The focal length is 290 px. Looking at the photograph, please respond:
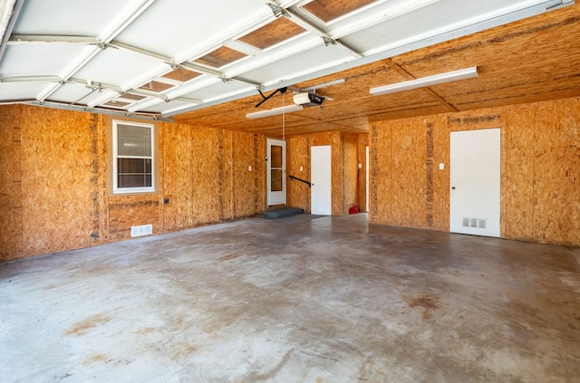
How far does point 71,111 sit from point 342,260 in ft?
17.5

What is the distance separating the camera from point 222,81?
12.2 ft

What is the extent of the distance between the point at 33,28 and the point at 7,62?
36.0 inches

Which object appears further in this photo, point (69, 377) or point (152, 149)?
point (152, 149)

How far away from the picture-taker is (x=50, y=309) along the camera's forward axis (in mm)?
2871

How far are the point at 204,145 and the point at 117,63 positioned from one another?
13.8ft

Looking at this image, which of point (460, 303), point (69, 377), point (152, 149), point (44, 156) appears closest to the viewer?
point (69, 377)

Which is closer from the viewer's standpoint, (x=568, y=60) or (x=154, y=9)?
(x=154, y=9)

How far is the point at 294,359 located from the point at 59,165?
17.3ft

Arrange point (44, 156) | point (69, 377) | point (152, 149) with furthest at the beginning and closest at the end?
point (152, 149), point (44, 156), point (69, 377)

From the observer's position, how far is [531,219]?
5.45 meters

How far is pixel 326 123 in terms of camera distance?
23.9ft

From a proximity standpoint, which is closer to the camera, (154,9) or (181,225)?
(154,9)

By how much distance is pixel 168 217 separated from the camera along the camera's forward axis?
6641mm

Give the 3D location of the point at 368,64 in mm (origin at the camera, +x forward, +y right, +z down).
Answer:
(3291, 893, -1445)

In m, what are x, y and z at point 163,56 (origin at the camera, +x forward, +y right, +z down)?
(2.92, -1.28, -1.37)

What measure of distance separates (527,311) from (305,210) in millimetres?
7061

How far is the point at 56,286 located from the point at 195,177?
398cm

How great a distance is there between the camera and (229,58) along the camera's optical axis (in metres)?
3.10

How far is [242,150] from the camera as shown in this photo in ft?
27.3

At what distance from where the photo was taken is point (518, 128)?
5504 mm

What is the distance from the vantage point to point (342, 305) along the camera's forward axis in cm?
288

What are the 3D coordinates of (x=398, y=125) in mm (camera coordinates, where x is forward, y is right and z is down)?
(7000, 2624, -1603)
